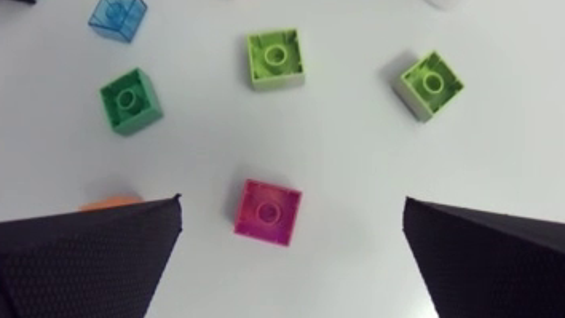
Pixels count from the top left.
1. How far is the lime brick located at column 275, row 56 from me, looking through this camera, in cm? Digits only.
21.9
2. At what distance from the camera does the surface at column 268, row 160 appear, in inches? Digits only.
8.8
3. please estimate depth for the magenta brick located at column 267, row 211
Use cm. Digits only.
20.6
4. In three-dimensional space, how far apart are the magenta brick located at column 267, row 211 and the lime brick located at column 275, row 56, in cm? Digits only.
9.4
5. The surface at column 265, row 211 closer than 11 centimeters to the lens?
Nope
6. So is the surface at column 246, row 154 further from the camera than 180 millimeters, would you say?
Yep
